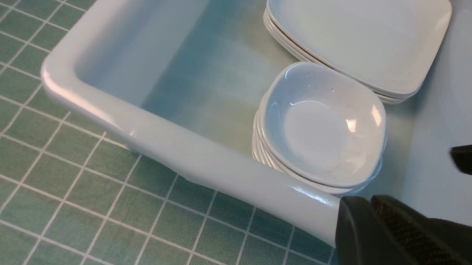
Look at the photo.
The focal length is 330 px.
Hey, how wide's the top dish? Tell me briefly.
About 129 mm.
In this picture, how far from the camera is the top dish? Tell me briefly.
Depth: 361 mm.
